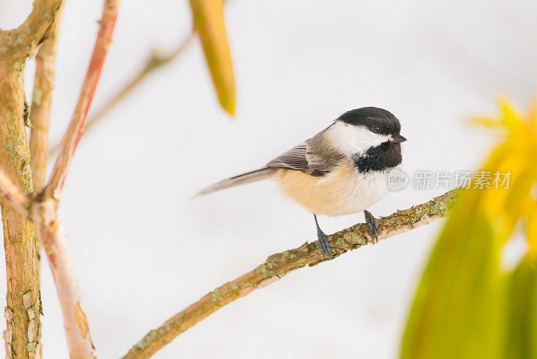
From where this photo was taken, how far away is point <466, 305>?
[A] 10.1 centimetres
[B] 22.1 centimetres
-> B
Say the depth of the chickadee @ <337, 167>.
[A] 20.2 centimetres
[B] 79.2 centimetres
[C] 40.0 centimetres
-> C
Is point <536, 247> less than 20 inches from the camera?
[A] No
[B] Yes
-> B
